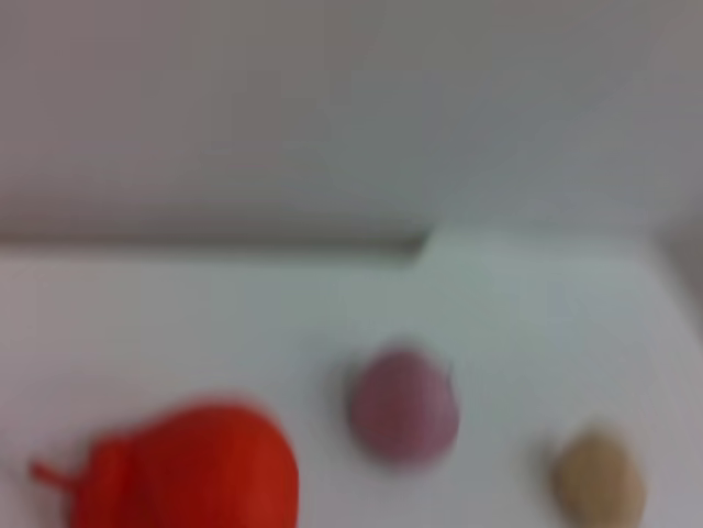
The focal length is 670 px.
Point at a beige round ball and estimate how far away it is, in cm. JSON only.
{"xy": [597, 477], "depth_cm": 43.2}
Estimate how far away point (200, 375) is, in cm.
34.7
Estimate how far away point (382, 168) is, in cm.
40.2
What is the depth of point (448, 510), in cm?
39.8
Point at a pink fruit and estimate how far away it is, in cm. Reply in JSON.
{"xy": [403, 411], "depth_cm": 35.7}
